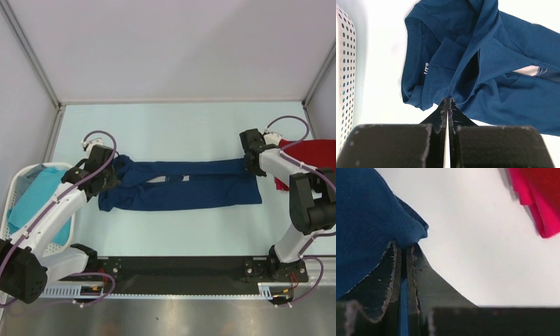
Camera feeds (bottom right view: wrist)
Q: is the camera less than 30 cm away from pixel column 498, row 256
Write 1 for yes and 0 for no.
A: 1
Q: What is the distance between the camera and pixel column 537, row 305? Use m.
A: 0.219 m
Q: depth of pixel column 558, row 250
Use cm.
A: 21.0 cm
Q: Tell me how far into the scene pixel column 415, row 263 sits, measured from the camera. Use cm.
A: 11.4 cm
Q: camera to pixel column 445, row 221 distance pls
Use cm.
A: 18.4 cm
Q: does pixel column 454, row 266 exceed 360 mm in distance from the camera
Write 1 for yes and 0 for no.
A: 0
